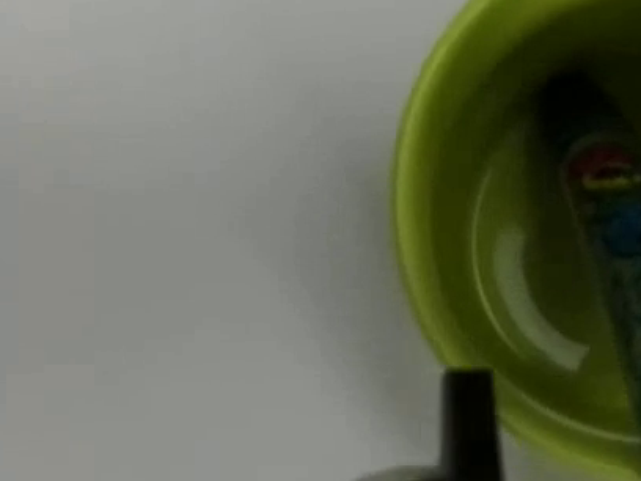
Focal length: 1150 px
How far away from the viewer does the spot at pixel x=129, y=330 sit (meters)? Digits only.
0.28
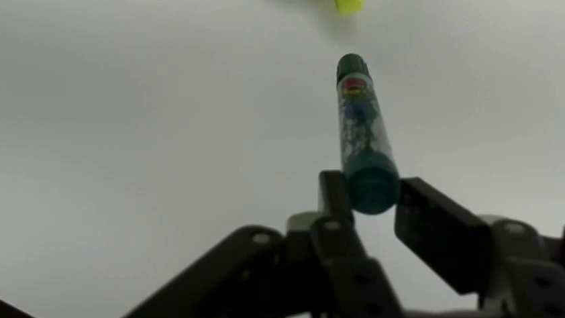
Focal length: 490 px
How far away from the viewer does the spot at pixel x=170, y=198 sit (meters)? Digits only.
0.41
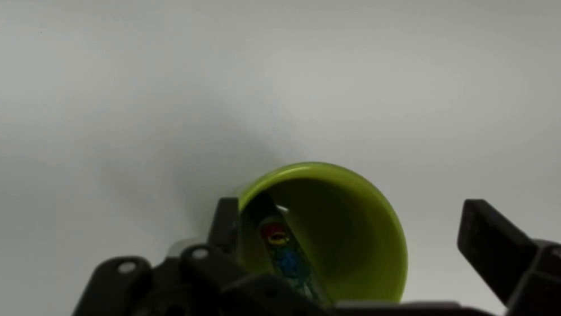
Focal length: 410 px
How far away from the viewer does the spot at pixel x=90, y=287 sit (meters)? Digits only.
0.10
